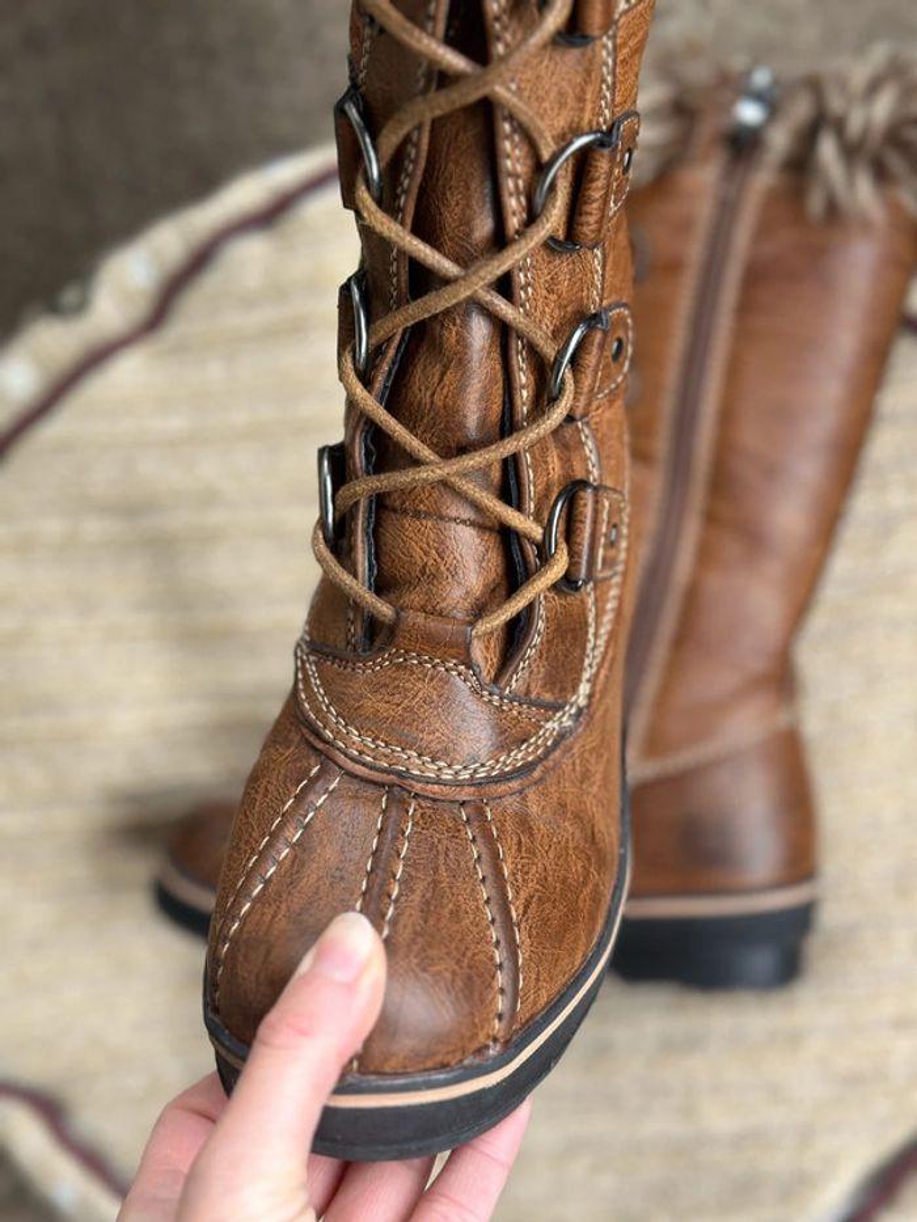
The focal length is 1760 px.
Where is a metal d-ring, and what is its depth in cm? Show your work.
Pixel: (558, 165)
Edge pixels: (548, 244), (615, 123)
Size in the image = sqrt((615 - 548)^2 + (244 - 123)^2) = 138 px
Physical size: about 3.0 cm
Depth = focal length * physical size / size in the image = 1760 * 3.0 / 138 = 38.3 cm
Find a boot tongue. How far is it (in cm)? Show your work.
Pixel: (447, 392)
Edge pixels: (436, 612), (478, 15)
Size in the image = sqrt((478 - 436)^2 + (612 - 15)^2) = 598 px
Physical size: about 13.7 cm
Depth = focal length * physical size / size in the image = 1760 * 13.7 / 598 = 40.3 cm
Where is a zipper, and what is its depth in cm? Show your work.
Pixel: (698, 366)
Edge pixels: (630, 711), (761, 67)
Size in the image = sqrt((761 - 630)^2 + (711 - 67)^2) = 657 px
Physical size: about 21.7 cm
Depth = focal length * physical size / size in the image = 1760 * 21.7 / 657 = 58.1 cm
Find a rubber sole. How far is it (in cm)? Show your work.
Pixel: (460, 1087)
Edge pixels: (315, 1142), (609, 958)
Size in the image = sqrt((609 - 315)^2 + (1142 - 958)^2) = 347 px
Physical size: about 7.8 cm
Depth = focal length * physical size / size in the image = 1760 * 7.8 / 347 = 39.6 cm
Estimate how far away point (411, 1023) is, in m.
0.386
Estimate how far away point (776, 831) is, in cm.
61.0
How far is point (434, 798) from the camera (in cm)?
40.3
